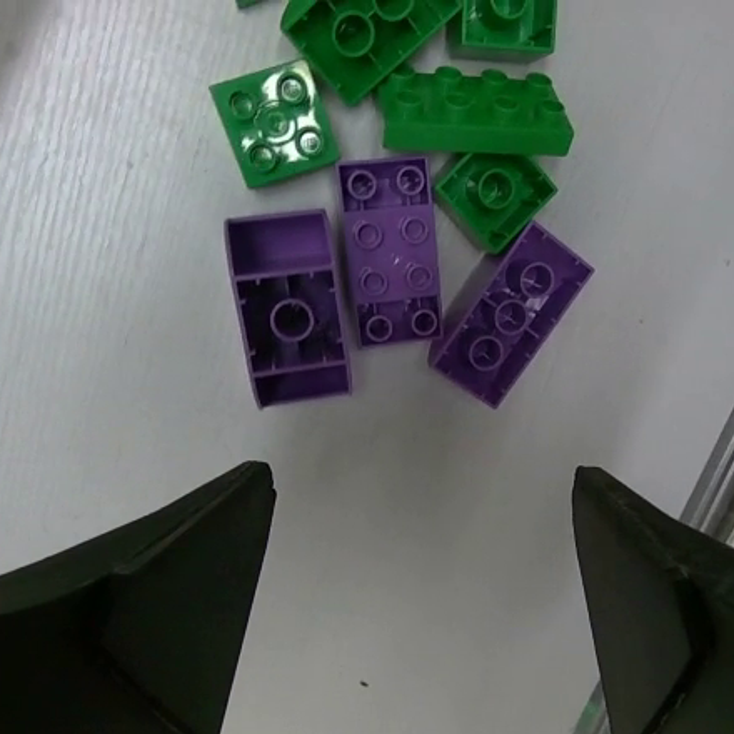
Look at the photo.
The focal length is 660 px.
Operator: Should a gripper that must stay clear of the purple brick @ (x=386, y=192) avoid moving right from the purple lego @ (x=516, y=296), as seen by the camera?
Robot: no
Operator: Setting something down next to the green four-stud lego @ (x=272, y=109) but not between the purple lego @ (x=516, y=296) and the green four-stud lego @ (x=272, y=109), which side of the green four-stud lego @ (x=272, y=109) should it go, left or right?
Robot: left
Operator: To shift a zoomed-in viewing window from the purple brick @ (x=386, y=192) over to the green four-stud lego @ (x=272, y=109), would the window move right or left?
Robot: left
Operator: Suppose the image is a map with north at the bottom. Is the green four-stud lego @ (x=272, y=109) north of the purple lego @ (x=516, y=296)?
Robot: no
